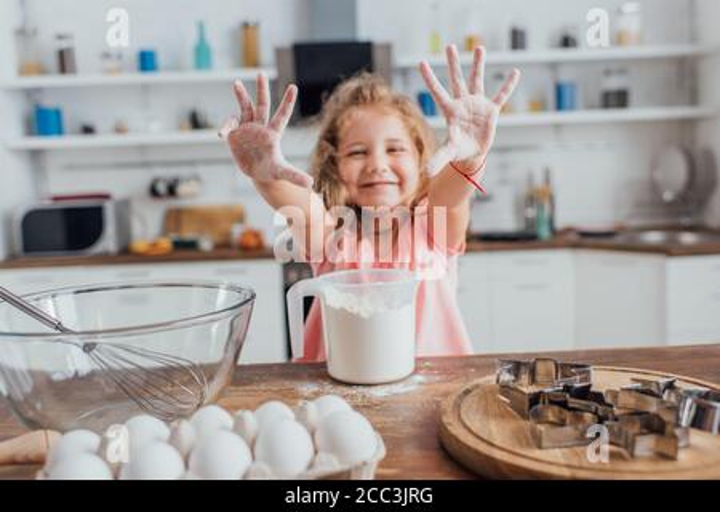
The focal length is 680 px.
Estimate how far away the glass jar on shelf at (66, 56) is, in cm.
251.2
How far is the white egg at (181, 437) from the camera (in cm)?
47.6
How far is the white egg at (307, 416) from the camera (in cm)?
51.2
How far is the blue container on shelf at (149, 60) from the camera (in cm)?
250.4
